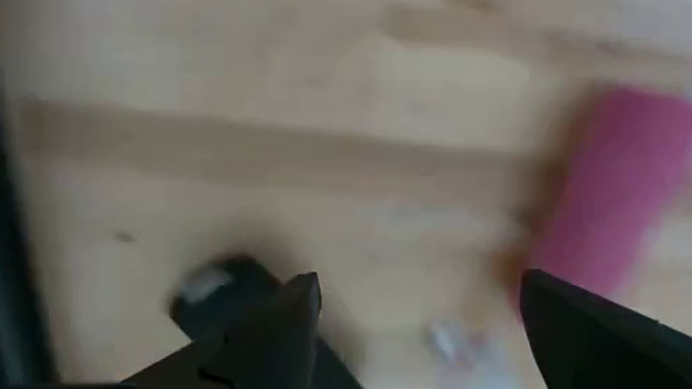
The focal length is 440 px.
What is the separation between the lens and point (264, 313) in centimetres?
8.1

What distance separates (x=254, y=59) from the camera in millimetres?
165

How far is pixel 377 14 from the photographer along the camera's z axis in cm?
15.9

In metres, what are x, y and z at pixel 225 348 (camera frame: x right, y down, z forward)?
(-0.018, 0.023, 0.067)

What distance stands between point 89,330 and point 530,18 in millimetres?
241

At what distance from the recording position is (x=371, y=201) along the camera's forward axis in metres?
0.19

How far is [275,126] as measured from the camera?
0.18 metres

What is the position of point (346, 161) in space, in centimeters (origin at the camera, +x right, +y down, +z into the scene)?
(0.0, -1.3, 18.5)

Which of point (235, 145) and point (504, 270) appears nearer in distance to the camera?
point (235, 145)

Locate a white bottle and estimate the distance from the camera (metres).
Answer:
(481, 384), 0.248 metres

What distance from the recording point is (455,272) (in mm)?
212

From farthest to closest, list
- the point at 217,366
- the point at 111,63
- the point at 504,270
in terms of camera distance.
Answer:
the point at 504,270 > the point at 111,63 > the point at 217,366

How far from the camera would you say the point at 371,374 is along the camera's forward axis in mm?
243

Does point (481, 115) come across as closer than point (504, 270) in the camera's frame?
Yes

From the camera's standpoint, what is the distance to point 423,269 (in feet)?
0.69

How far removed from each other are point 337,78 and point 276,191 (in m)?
0.05

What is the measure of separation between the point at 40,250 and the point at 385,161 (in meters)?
0.15

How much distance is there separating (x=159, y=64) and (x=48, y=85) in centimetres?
4.1
